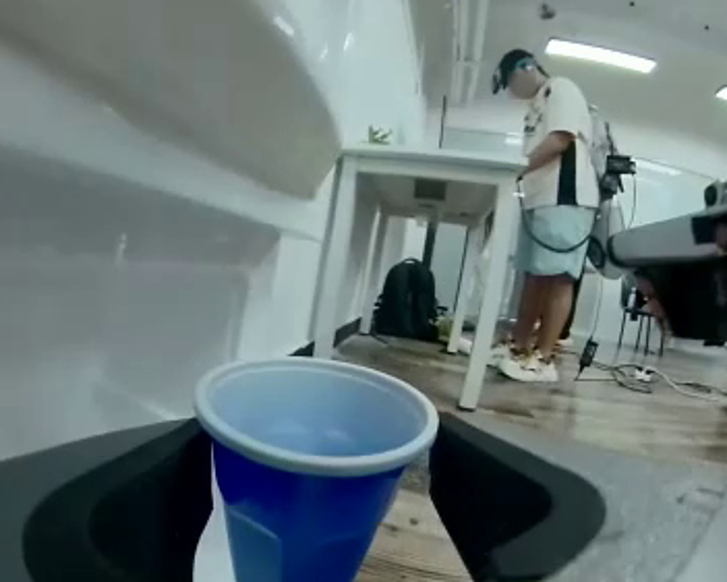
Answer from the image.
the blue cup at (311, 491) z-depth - 7.7 cm
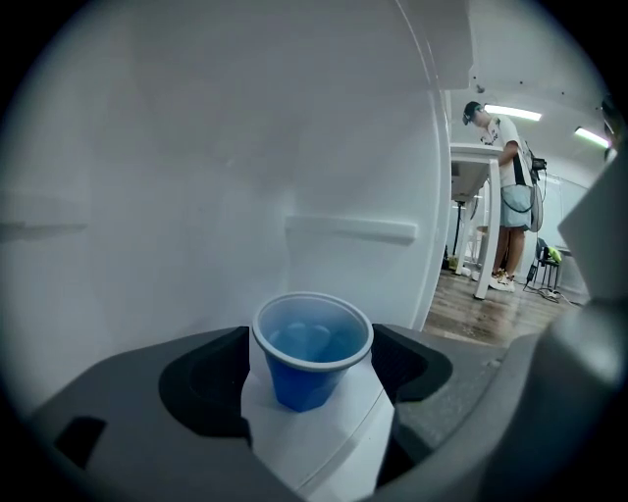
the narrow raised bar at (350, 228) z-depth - 12.9 cm
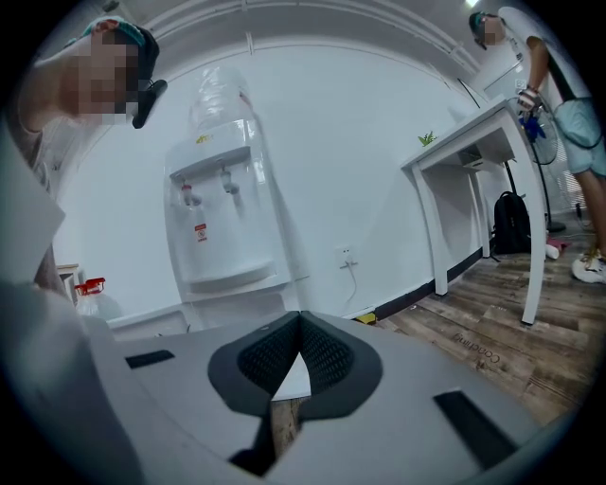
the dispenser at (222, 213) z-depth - 33.1 cm
